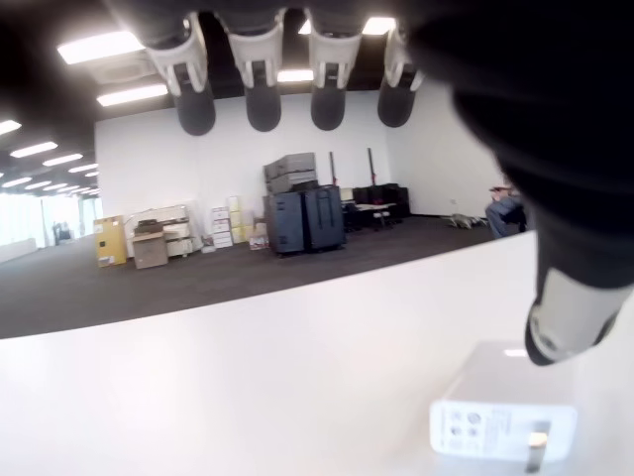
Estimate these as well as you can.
Operator: distance camera point 458,399
Use a full sentence.
Robot: From the lens, point 458,399 is about 13.9 cm away.
Operator: distance camera point 483,406
Use a full sentence.
Robot: The distance from the camera to point 483,406 is 13.2 cm.
Operator: How far do you reckon point 483,406 is from point 458,399? Use a full sentence.
Robot: A straight line from point 483,406 to point 458,399 would be 1.1 cm long.
